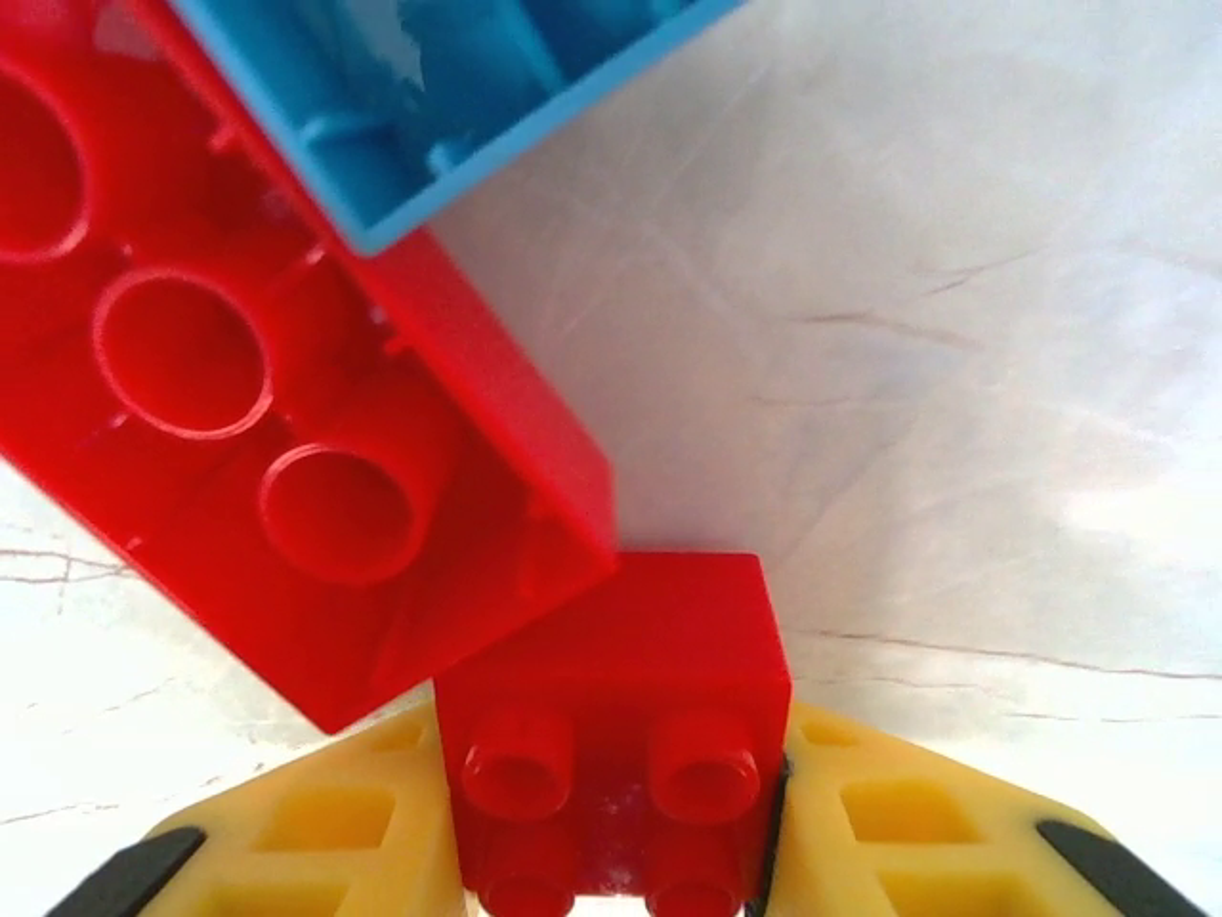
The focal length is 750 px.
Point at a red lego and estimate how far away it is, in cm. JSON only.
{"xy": [613, 736], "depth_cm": 6.9}
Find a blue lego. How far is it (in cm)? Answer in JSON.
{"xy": [392, 104], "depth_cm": 6.1}
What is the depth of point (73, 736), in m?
0.097
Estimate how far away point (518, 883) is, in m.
0.071
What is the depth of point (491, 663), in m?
0.067
